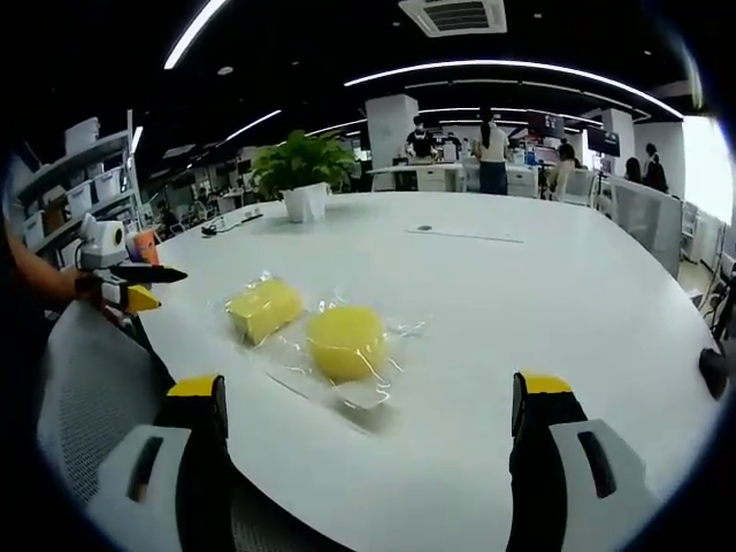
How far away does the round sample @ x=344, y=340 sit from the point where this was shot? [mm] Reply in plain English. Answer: Along the camera's viewing axis, the round sample @ x=344, y=340 is 219 millimetres out.
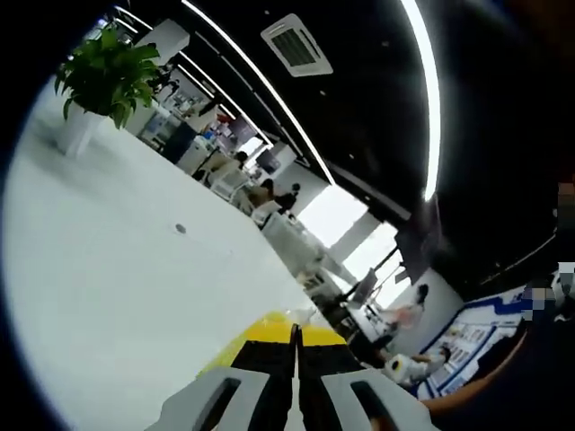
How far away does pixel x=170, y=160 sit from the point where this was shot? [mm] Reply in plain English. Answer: Along the camera's viewing axis, pixel x=170, y=160 is 2079 millimetres out.
